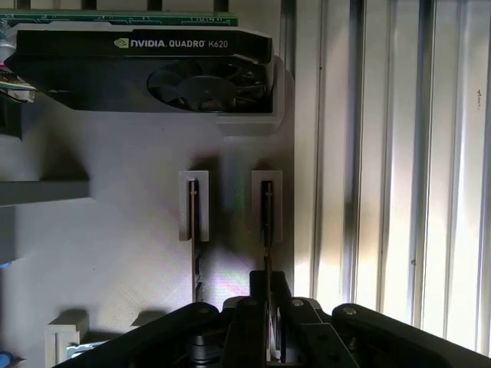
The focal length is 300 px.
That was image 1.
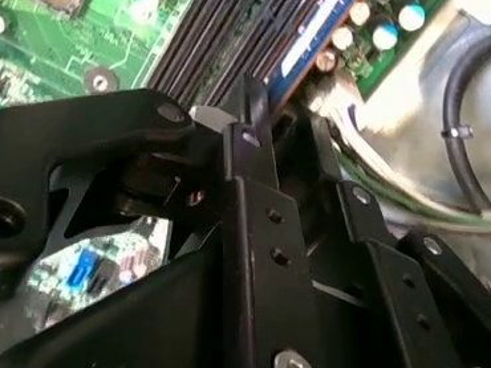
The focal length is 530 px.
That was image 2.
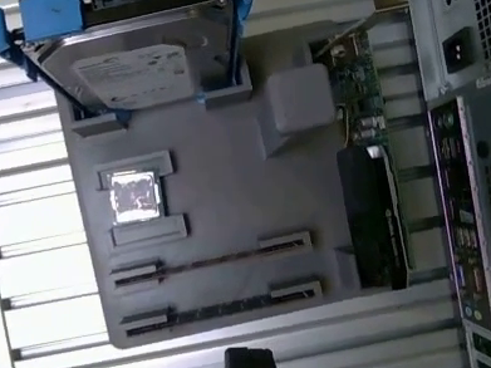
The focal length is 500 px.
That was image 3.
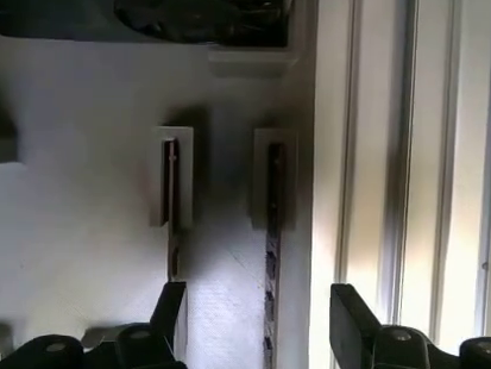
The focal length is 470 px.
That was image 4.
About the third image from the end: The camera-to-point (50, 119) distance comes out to 89 mm.
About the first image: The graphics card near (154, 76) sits 110 mm from the camera.
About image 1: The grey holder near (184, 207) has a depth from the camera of 147 mm.
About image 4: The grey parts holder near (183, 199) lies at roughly 160 mm from the camera.
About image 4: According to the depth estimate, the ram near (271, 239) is 176 mm from the camera.
